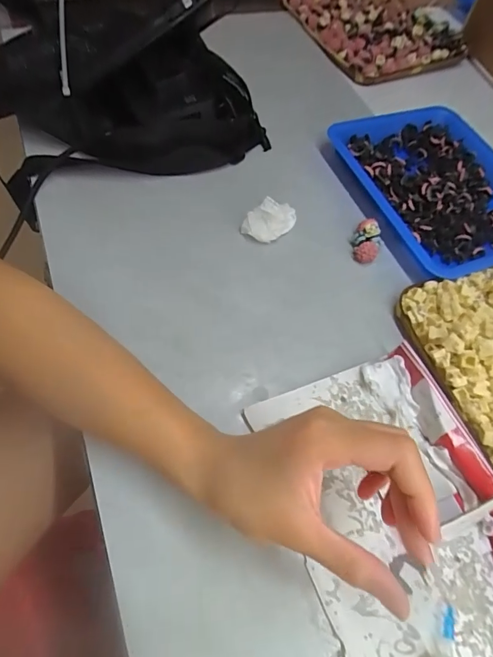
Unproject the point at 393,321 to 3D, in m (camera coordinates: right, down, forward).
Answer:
(0.127, -0.006, 0.353)

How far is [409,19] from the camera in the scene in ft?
1.858

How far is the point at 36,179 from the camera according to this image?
38.9 cm

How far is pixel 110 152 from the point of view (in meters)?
0.391

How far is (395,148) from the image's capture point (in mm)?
460

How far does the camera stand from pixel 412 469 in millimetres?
183

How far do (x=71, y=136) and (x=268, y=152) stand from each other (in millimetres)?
200

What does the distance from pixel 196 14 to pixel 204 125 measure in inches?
3.73

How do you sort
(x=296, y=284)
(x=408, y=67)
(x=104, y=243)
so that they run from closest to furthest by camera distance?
(x=296, y=284) < (x=104, y=243) < (x=408, y=67)

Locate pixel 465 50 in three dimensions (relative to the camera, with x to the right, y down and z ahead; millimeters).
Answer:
(301, -383, 562)

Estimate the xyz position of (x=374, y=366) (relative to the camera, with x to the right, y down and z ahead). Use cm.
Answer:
(10.0, 3.0, 31.8)

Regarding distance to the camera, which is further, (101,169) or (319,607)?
(101,169)

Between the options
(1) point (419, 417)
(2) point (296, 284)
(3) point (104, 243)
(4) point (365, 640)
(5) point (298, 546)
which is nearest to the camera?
(5) point (298, 546)

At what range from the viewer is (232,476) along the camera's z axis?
0.688 ft

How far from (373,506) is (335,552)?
94mm

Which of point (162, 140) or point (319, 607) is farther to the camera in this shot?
point (162, 140)

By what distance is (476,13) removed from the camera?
1.856 feet

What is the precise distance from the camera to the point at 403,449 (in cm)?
18.4

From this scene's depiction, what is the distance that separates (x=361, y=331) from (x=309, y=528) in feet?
0.609

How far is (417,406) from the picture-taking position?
30.3 cm

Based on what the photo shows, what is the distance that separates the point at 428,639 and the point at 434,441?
11.7 cm

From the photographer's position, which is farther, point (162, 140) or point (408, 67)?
point (408, 67)

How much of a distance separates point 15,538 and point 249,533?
0.971ft
